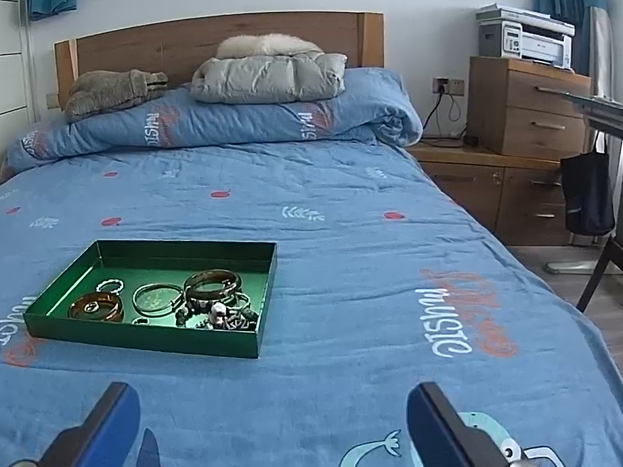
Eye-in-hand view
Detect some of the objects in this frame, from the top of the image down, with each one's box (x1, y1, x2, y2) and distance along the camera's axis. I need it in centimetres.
- white printer: [476, 4, 575, 69]; 134.8 cm
- wooden drawer cabinet: [468, 57, 590, 160]; 143.3 cm
- black bag: [560, 148, 615, 236]; 129.8 cm
- wooden drawer cabinet: [422, 162, 504, 231]; 159.3 cm
- wooden drawer cabinet: [496, 169, 569, 245]; 161.4 cm
- green tray: [24, 240, 276, 358]; 62.6 cm
- bracelet: [183, 269, 242, 303]; 56.4 cm
- bracelet: [68, 292, 124, 323]; 51.3 cm

